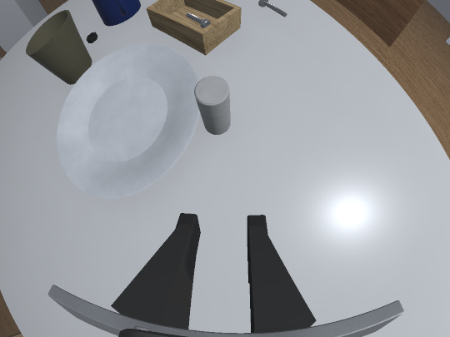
The bolt located at (265, 3) sits on which side of the fingers, left or right? Right
How far is the bolt located at (265, 3) from me, looking through this camera in centimeters? ~29.8 cm
how far do the fingers have to go forward to get to the cylinder
Report lengths in centimeters. ~8.5 cm
Needed: the hand-frame displacement taking the fingertips to the cup located at (60, 48). Report lengths in centimeters. 22.9 cm to the left, then 12.1 cm up, then 13.6 cm forward
Is the tray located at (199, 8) further left than the gripper is? (yes/no) Yes
